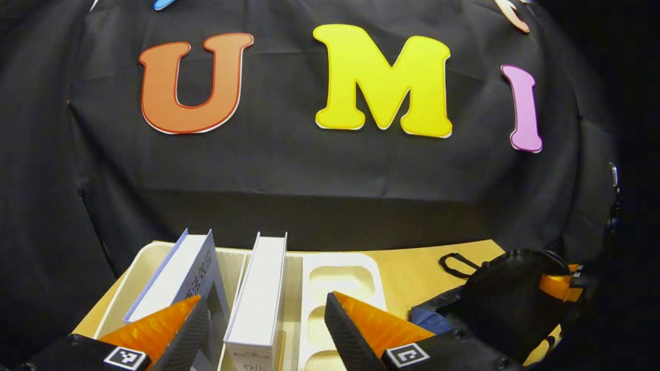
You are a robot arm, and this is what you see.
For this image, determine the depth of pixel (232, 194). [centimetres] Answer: 54.2
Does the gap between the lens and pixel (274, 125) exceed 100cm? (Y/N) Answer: N.
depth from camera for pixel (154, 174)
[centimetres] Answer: 48.6
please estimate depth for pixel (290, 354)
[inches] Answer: 11.7
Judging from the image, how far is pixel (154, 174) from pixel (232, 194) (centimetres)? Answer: 21.8
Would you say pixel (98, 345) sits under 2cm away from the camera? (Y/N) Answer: N.
